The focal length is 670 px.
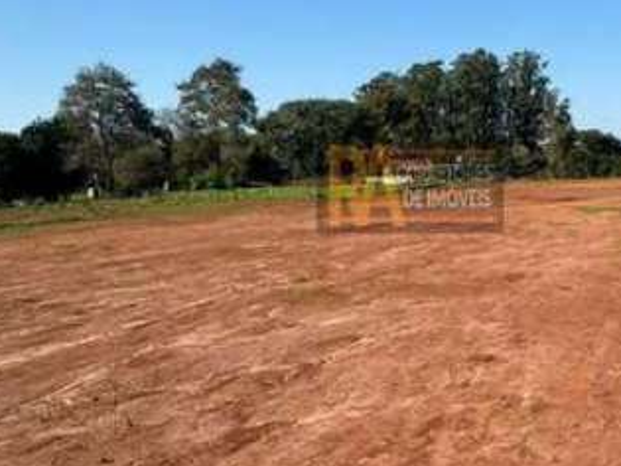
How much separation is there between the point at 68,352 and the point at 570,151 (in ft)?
135

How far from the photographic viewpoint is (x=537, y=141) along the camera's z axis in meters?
50.1

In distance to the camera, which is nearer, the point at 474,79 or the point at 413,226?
the point at 413,226

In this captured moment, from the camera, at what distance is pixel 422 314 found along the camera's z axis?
803 centimetres

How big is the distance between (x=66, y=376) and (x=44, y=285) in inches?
222

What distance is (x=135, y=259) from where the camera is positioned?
47.8 feet

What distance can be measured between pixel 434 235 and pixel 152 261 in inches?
248

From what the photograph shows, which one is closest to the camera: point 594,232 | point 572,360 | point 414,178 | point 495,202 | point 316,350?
point 572,360

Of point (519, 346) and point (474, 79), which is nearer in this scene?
point (519, 346)

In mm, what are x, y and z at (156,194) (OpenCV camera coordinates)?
(-8798, -2342, 41673)

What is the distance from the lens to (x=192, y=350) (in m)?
7.35

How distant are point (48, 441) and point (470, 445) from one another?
3.01 m

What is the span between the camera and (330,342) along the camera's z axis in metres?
7.14

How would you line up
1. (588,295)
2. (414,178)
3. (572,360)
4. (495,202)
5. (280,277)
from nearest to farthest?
(572,360)
(588,295)
(280,277)
(495,202)
(414,178)

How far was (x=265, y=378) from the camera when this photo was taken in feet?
20.3

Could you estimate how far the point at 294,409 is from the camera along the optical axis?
17.5 ft

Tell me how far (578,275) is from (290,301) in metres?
4.23

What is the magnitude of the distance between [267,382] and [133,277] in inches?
268

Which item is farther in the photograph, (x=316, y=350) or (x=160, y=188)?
(x=160, y=188)

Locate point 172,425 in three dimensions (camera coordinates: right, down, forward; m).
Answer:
(-0.98, 1.42, 5.28)

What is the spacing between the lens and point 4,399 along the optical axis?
6298 mm

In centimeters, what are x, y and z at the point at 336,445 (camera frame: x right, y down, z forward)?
(19, 141, 456)

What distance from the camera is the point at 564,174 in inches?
1656
